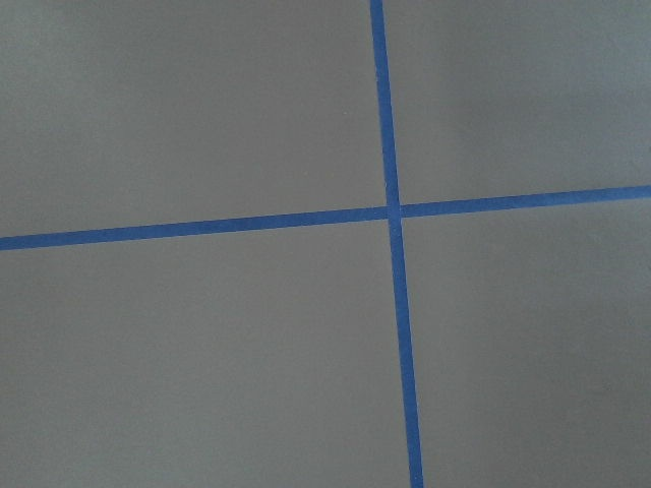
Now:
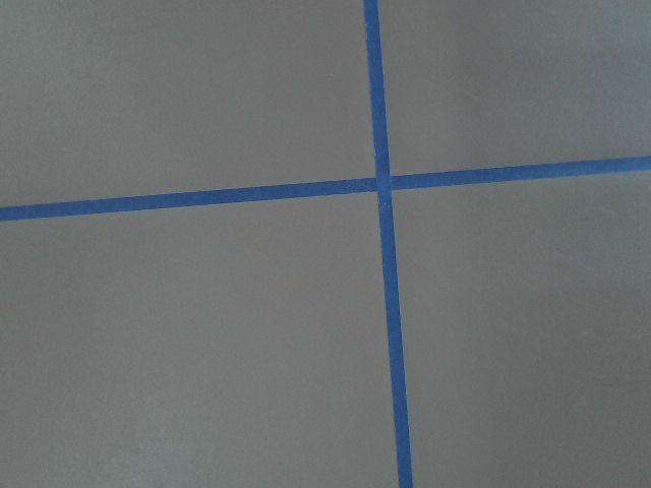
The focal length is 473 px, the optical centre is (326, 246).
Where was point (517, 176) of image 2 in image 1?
[513, 205]
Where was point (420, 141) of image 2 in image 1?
[426, 174]
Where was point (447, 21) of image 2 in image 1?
[449, 66]
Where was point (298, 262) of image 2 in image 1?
[316, 284]
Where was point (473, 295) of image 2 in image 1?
[476, 313]
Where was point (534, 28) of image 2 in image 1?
[526, 73]
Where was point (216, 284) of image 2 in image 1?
[239, 305]
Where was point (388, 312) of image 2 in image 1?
[399, 330]
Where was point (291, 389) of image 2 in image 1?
[310, 403]
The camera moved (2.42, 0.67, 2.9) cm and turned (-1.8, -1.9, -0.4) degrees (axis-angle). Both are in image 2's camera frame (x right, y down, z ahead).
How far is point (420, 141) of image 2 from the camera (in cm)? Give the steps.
Same point in image 1: (426, 174)
Lens distortion: small
With the camera's turn undone = (426, 174) rotated by (1.8, 1.9, 0.4) degrees = (444, 159)
Disparity in x = 444 - 420 = 24 px
Pixels from centre = 444 - 326 = 118 px
Depth = (focal length * move right - pixels from centre * move ahead) / disparity = (473 * 2.42 - 118 * 2.9) / 24 = (1144.66 - 342.2) / 24 = 802.46 / 24 = 33.4 cm
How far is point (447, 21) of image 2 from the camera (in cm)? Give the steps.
Same point in image 1: (449, 66)
Lens distortion: small
With the camera's turn undone = (449, 66) rotated by (1.8, 1.9, 0.4) degrees = (469, 48)
Disparity in y = 48 - 21 = 27 px
Pixels from centre = 48 - 246 = -198 px
Depth = (focal length * move down - pixels from centre * move ahead) / disparity = (473 * 0.67 - (-198) * 2.9) / 27 = (316.91 - (-574.2)) / 27 = 891.11 / 27 = 33.0 cm
